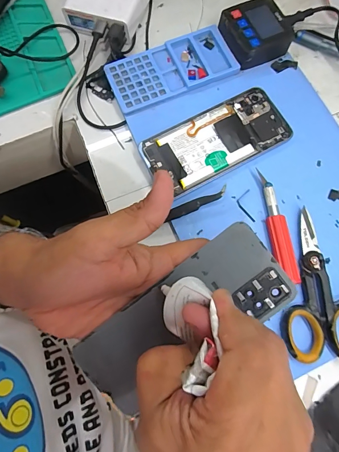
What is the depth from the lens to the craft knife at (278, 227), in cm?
33.4
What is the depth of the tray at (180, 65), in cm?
39.9
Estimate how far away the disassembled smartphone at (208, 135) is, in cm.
36.9
